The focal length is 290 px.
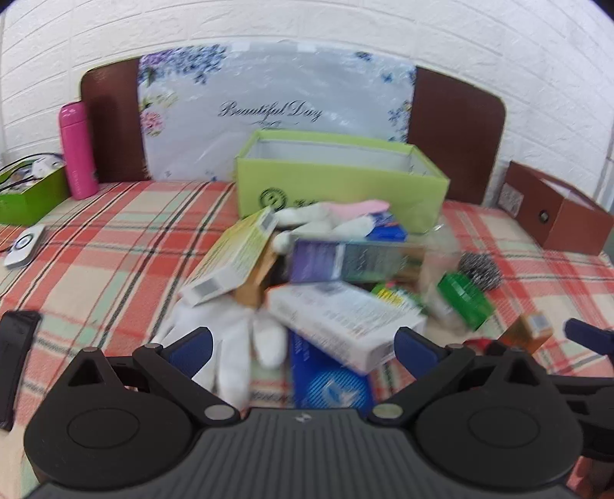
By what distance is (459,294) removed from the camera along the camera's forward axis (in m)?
0.25

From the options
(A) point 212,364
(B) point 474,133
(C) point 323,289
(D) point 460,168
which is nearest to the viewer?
(A) point 212,364

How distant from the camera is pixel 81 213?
1.246ft

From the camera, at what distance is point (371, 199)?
35.1cm

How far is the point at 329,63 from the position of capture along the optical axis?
0.38 metres

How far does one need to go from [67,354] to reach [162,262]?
0.15m

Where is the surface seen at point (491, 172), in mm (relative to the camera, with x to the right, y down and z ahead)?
(389, -180, 477)

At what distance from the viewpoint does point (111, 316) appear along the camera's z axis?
0.768 feet

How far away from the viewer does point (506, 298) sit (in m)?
0.30

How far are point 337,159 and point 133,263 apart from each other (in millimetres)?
360

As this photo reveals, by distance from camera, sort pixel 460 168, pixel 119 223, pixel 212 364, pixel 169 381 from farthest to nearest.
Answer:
1. pixel 460 168
2. pixel 119 223
3. pixel 212 364
4. pixel 169 381

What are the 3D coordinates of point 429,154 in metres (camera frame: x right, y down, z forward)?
(0.234, -0.195, 0.468)

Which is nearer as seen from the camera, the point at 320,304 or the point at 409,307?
the point at 320,304

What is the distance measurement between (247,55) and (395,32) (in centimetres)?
25.6

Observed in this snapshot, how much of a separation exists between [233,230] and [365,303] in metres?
0.17

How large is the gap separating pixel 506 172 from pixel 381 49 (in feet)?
1.21

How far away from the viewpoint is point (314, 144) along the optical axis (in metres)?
0.46

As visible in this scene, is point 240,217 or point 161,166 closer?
point 240,217

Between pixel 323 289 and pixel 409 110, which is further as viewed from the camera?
pixel 409 110

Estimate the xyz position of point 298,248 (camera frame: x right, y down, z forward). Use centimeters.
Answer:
(-0.4, -1.0, 23.6)

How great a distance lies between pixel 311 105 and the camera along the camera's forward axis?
0.42m

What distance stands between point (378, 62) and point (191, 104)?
32.5 cm

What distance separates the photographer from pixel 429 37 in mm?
353
